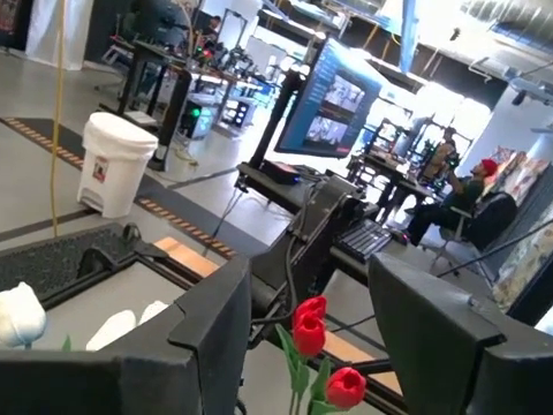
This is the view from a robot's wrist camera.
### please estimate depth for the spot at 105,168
2.38 meters.

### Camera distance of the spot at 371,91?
1.67 meters.

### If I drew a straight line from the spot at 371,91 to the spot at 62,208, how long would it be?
2.01 meters.

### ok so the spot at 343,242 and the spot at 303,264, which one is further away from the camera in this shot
The spot at 343,242.

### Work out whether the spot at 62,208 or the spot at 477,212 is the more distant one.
The spot at 477,212.

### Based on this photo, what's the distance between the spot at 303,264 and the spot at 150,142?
2.13 meters.

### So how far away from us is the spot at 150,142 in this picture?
2.38 meters.

